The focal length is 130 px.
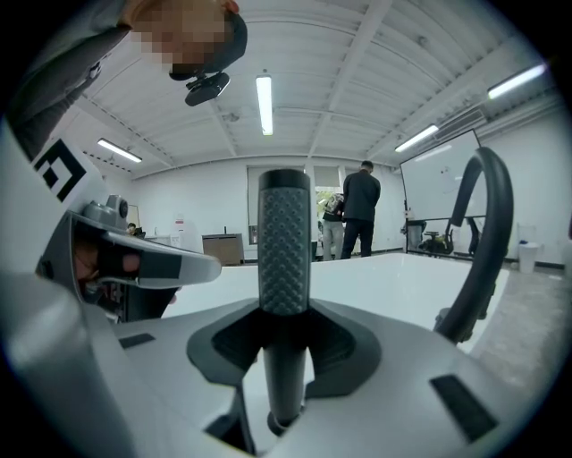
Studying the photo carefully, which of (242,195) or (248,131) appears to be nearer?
(248,131)

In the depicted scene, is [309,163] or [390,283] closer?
[390,283]

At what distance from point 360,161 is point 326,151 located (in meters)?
1.219

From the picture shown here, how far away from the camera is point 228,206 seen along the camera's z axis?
3.172 m

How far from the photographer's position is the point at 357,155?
3.186 m

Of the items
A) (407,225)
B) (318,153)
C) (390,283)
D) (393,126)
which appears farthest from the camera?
(318,153)

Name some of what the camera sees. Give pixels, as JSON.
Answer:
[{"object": "arched spout", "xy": [483, 241]}]

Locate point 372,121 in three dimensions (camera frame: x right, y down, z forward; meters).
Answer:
(1.692, -2.174, 1.995)

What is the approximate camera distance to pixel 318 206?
11.426 feet

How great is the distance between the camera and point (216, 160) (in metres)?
3.087

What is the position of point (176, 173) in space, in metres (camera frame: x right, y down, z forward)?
(-3.044, -1.577, 2.951)

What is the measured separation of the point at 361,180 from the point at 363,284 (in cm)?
143.5

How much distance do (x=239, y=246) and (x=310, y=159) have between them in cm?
284.8

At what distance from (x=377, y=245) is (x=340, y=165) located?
246.0cm

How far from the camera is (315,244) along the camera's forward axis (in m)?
2.692

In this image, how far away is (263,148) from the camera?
9.957 feet

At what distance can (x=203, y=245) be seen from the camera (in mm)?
2540

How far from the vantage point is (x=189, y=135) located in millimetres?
2127
